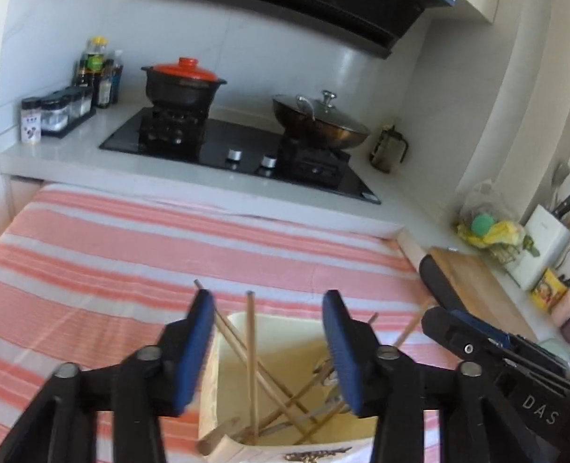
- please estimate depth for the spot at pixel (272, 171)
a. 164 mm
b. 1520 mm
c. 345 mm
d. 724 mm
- d
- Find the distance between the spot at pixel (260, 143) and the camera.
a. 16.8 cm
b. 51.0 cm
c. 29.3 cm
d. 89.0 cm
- d
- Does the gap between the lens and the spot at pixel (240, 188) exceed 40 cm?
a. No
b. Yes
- b
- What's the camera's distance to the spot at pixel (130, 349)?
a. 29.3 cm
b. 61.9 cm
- a
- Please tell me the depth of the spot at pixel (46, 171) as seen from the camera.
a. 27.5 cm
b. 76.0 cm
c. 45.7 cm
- c
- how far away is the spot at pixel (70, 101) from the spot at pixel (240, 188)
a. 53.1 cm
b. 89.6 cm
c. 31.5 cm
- a
